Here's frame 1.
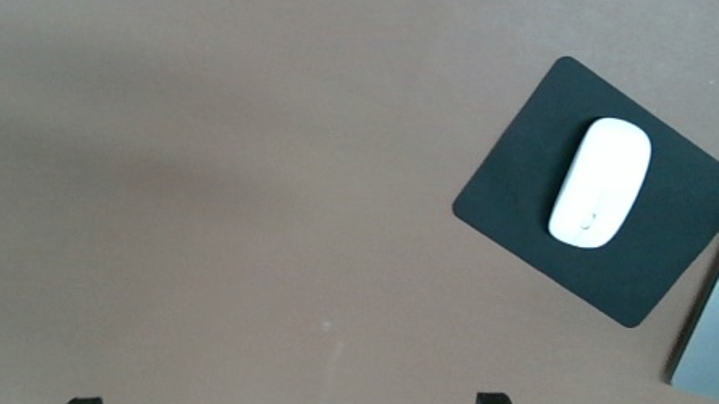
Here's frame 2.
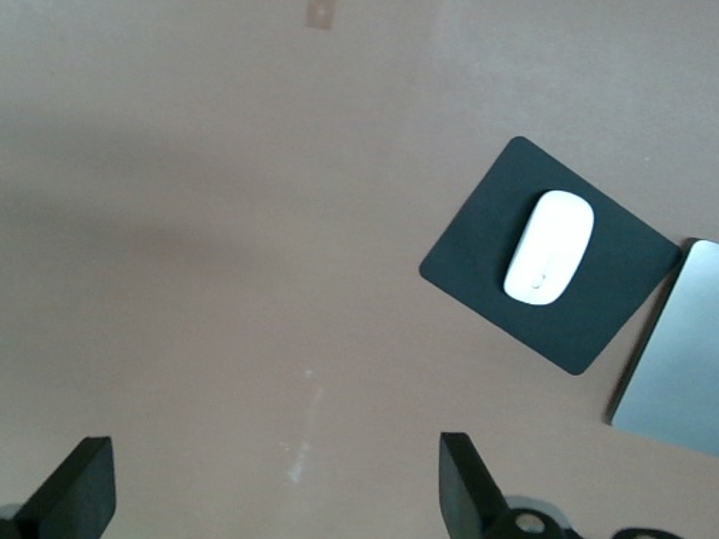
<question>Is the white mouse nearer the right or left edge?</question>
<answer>Right.</answer>
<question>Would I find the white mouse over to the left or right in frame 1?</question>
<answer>Right.</answer>
